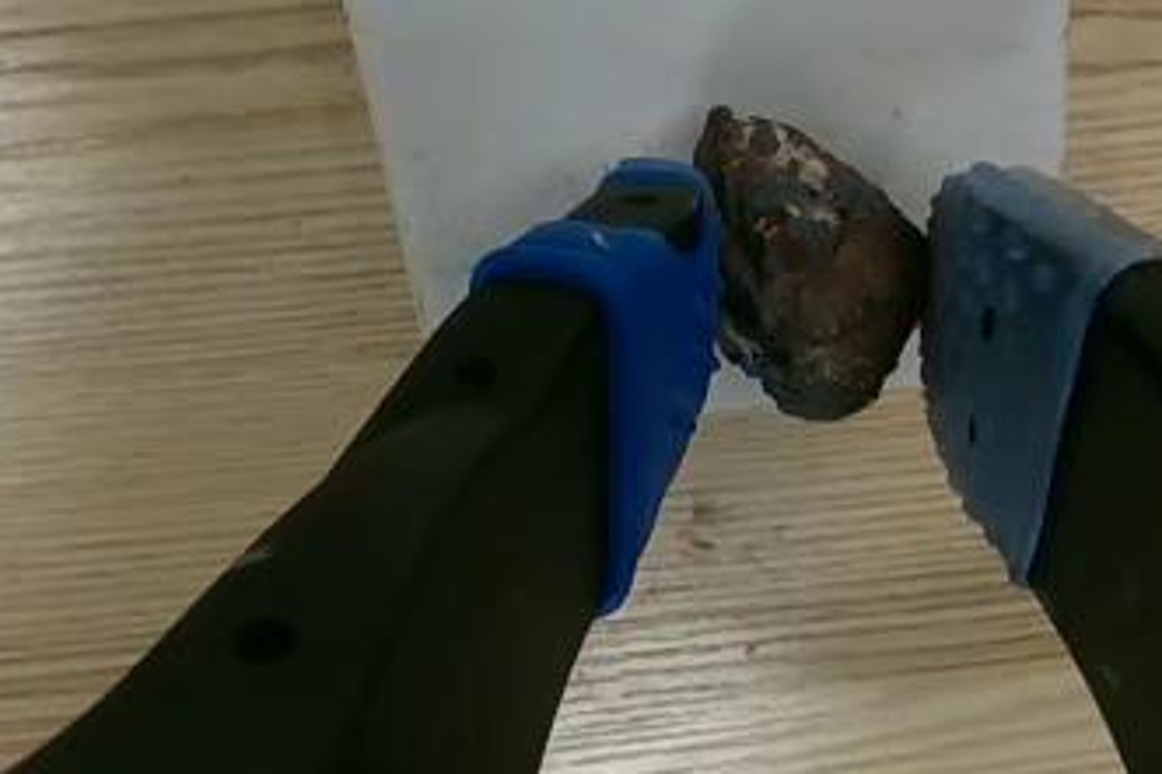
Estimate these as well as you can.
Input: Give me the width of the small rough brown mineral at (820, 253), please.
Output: 0.020 m.
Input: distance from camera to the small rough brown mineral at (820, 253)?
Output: 0.131 m.
